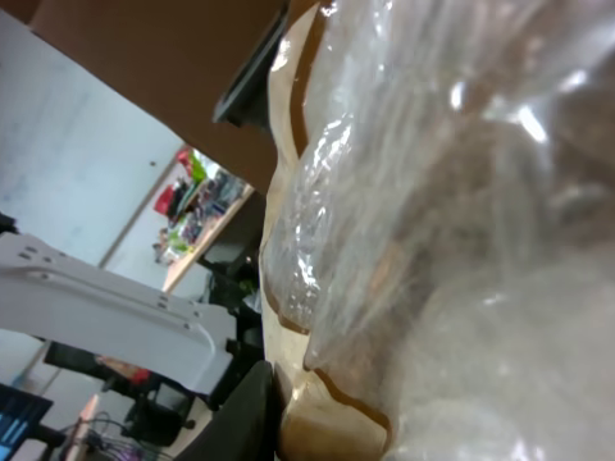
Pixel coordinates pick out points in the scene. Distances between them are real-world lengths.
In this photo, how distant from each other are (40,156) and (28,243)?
2.416 m

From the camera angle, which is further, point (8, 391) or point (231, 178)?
point (231, 178)

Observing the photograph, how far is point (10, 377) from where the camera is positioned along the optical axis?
3.163 metres

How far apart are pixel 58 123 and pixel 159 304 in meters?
2.417

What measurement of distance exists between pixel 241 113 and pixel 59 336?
277 mm

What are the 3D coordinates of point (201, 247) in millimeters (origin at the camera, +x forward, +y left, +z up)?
(2144, 533, -88)

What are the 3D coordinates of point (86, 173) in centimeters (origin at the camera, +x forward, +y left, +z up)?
(242.9, 125.9, 32.6)

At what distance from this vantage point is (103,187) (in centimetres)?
247.0

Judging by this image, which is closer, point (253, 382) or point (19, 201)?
point (253, 382)

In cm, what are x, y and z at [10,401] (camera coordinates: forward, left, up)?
(128.0, 88.5, -51.2)

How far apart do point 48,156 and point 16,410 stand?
1.533 meters

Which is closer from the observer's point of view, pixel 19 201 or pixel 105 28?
pixel 105 28

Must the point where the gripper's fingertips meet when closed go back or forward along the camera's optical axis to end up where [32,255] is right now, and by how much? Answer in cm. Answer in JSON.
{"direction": "forward", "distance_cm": 22.6}

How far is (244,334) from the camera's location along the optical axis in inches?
14.62

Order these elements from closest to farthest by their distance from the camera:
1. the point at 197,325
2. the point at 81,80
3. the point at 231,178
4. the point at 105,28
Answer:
the point at 197,325 < the point at 105,28 < the point at 231,178 < the point at 81,80

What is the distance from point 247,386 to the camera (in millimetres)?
80

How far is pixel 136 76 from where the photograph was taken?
838mm

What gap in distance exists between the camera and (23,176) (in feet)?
7.776

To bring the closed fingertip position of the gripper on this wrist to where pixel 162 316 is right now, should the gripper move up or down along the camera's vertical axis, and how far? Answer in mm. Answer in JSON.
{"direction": "down", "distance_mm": 32}

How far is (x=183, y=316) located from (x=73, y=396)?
3.416m

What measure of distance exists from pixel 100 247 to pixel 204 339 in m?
2.533

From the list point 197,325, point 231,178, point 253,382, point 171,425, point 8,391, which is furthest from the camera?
point 171,425

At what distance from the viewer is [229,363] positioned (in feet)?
1.102

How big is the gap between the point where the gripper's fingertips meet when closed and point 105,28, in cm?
92.6

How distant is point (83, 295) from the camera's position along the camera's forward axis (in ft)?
1.003

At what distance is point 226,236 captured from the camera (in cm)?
257.4

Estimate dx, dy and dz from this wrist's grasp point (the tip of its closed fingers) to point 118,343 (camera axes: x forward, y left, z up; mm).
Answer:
(224, 146, -51)
